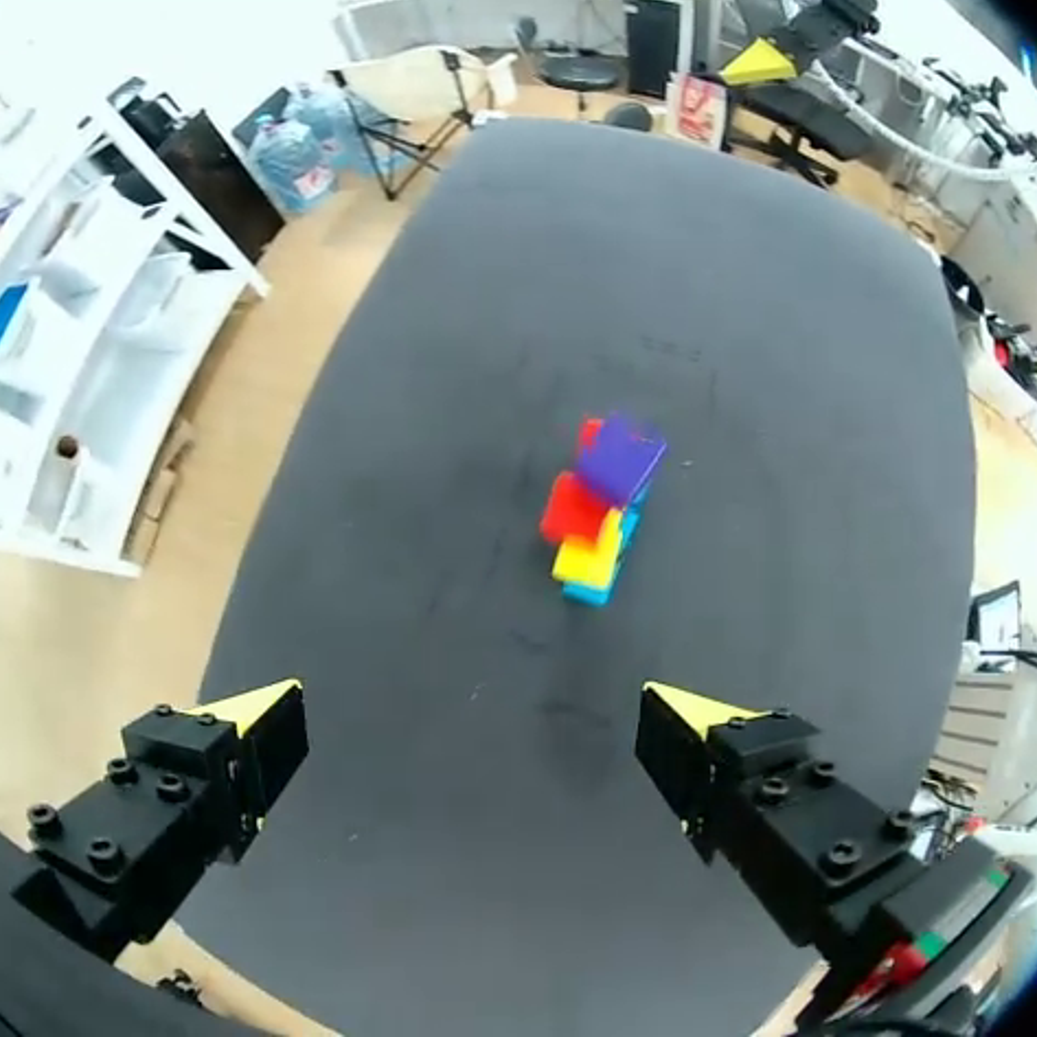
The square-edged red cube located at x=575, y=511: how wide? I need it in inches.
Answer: The square-edged red cube located at x=575, y=511 is roughly 1.1 in across.
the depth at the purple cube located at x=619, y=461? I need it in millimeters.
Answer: The range from the camera to the purple cube located at x=619, y=461 is 214 mm.
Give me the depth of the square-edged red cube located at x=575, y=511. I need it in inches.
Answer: Along the camera's viewing axis, the square-edged red cube located at x=575, y=511 is 8.7 in out.
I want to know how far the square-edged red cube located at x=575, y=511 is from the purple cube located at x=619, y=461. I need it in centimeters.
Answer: Straight-line distance, the square-edged red cube located at x=575, y=511 to the purple cube located at x=619, y=461: 3.3 cm.
